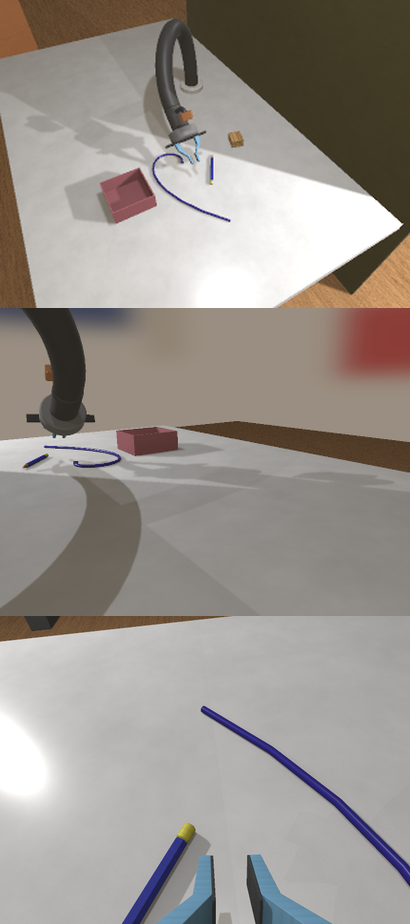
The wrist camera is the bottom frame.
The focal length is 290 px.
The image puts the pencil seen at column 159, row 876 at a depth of 17.1 cm.
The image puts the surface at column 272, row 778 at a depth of 22.3 cm.
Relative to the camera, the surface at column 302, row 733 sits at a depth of 25.4 cm.
